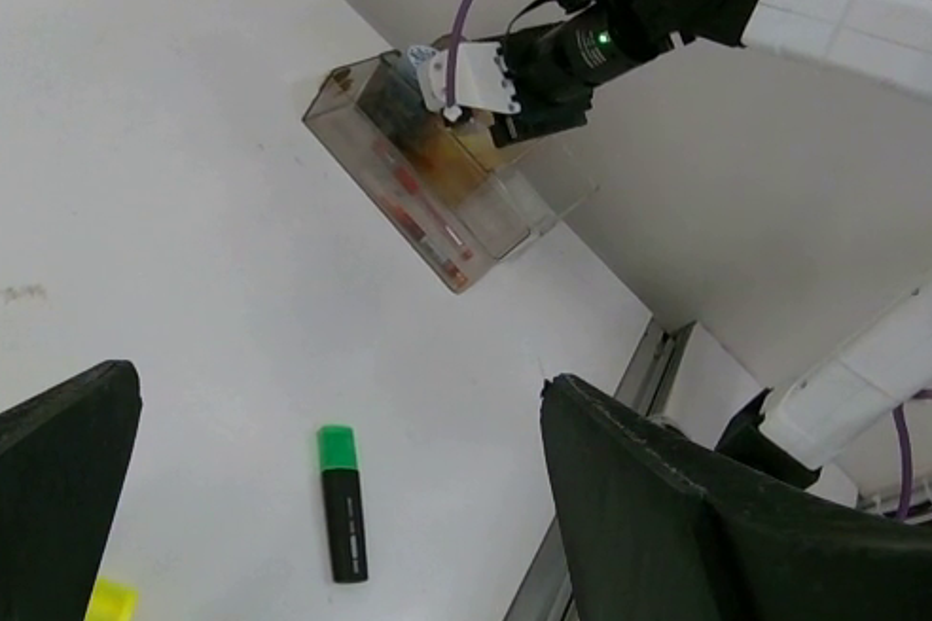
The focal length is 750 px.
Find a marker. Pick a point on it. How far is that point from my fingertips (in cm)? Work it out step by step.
Where the fingertips would meet: pixel (335, 385), depth ~ 14.9 cm
Marker: pixel (338, 451), depth ~ 51.2 cm
Forward = object depth - fingertip depth = 51.2 - 14.9 = 36.3 cm
Right of the fingertips ~ -1.3 cm
Down from the fingertips ~ 8.6 cm
Distance = sqrt(forward**2 + right**2 + down**2) = sqrt(36.3**2 + (-1.3)**2 + 8.6**2) = 37.3 cm
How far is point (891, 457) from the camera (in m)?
0.836
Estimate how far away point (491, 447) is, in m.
0.611
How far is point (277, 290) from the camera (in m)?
0.580
